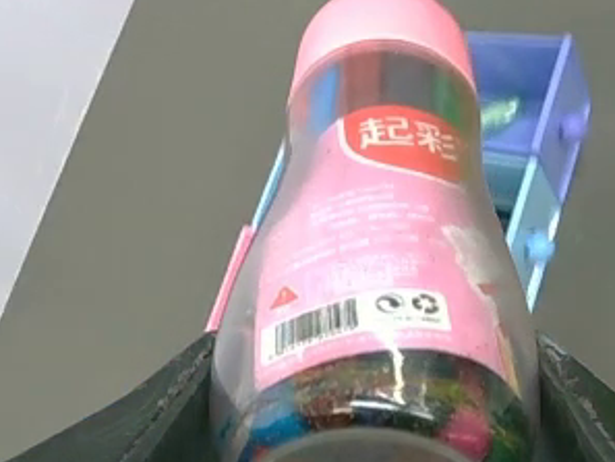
**Point (65,44) or point (413,42): which one is nearer the camera?**
Looks like point (413,42).

**the depth at point (181,224)? (Unit: centimetres)**
63.8 cm.

**I need to know which is nearer the camera, point (54,264) or point (537,11).**
Point (537,11) is closer.

**Could you tell me how far apart point (241,363) and point (537,11) really are? (Unit: centimetres)**
Best guess: 50.4 cm.

**Compare the depth of point (241,363) and point (42,220). Which is farther?**
point (42,220)

**How far would I have to move to get from point (65,44) to point (42,220) in a straight line? (Unit: centimetres)**
Close to 15.1 cm.

